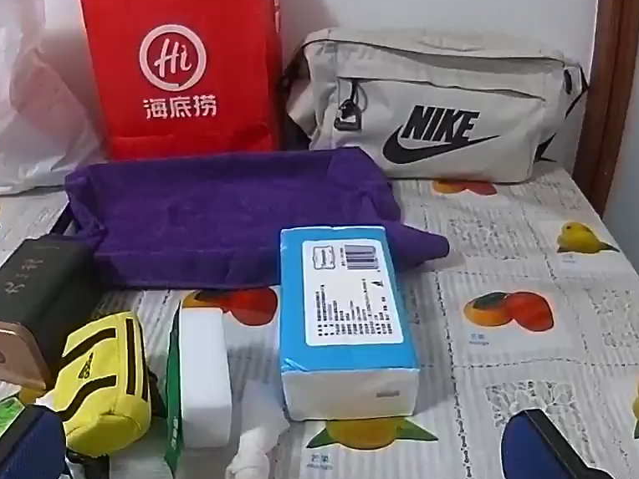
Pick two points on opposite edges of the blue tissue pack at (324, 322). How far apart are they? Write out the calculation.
True size ~ 8.7 cm
Edge pixels: (280, 324), (407, 320)
Size in the image = sqrt((407 - 280)**2 + (324 - 320)**2) = 127 px
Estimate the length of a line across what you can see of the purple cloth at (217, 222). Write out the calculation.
True size ~ 34.9 cm
Edge pixels: (79, 232), (399, 209)
Size in the image = sqrt((399 - 79)**2 + (232 - 209)**2) = 321 px
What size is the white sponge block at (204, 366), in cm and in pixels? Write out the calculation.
True size ~ 9.2 cm
Edge pixels: (202, 308), (208, 448)
Size in the image = sqrt((208 - 202)**2 + (448 - 308)**2) = 140 px
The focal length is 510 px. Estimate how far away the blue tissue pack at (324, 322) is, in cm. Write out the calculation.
Distance = focal length * true size / size in the image = 510 * 8.7 / 127 = 34.9 cm
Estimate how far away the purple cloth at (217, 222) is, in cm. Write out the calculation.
Distance = focal length * true size / size in the image = 510 * 34.9 / 321 = 55.4 cm
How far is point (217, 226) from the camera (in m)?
0.550
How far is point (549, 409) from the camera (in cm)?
33.4
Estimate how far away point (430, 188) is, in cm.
61.2
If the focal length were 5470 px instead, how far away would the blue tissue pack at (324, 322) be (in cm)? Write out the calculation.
Distance = focal length * true size / size in the image = 5470 * 8.7 / 127 = 374.7 cm
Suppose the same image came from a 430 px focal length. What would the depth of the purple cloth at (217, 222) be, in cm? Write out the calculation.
Distance = focal length * true size / size in the image = 430 * 34.9 / 321 = 46.8 cm
